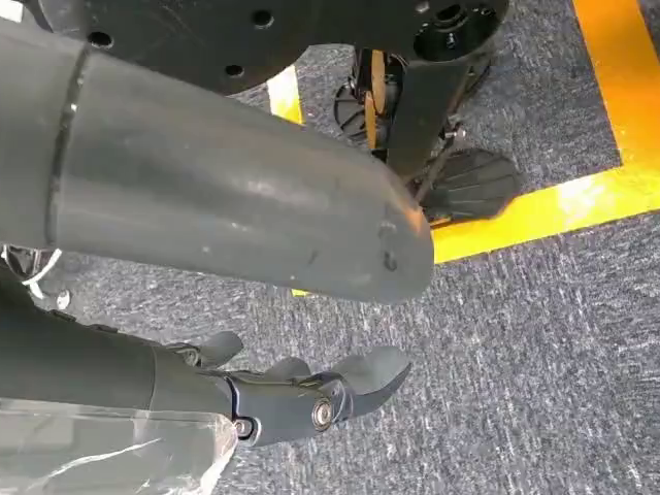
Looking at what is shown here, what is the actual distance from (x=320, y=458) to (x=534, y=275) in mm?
396

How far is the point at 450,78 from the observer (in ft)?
1.084

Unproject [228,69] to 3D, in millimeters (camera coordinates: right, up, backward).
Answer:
(-47, 81, -200)

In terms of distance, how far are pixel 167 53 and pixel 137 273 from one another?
82.7 centimetres

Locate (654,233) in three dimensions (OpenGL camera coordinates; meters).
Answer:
(0.366, 0.016, -0.536)

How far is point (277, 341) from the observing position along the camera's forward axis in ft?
2.413

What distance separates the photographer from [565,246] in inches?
22.58

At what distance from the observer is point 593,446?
51.9 centimetres

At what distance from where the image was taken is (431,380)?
2.013 feet

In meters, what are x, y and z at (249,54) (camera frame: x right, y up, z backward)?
(-0.035, 0.083, -0.190)

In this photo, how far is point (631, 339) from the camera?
0.525 m

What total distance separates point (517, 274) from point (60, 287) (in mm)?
1001

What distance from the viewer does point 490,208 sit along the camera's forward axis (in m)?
0.611

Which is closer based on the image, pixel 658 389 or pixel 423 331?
pixel 658 389

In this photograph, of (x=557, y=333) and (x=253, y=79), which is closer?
(x=253, y=79)

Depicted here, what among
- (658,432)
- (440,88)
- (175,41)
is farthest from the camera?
(658,432)

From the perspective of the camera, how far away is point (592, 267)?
55.6 cm

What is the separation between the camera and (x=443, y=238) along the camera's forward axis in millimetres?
642

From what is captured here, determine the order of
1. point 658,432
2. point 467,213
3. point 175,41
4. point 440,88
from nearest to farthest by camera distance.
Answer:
point 175,41
point 440,88
point 658,432
point 467,213

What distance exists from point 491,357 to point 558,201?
214 mm

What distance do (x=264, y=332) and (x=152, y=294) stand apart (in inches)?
11.50

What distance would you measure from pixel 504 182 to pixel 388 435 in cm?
37.9

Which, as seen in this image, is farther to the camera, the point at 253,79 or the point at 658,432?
the point at 658,432
